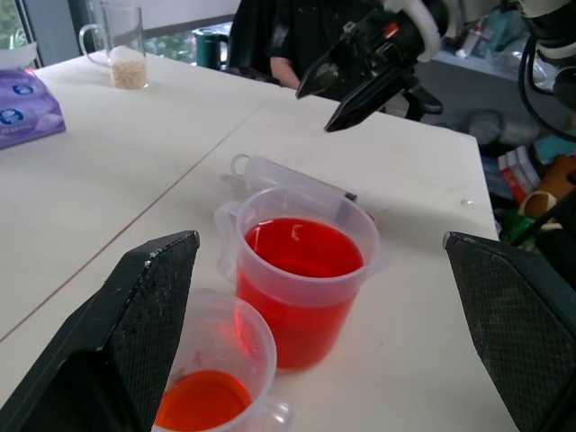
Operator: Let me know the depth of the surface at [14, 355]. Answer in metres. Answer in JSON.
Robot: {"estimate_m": 0.223}
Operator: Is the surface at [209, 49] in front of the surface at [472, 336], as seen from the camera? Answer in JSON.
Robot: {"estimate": false}
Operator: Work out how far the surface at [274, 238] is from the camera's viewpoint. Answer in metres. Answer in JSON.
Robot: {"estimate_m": 0.256}
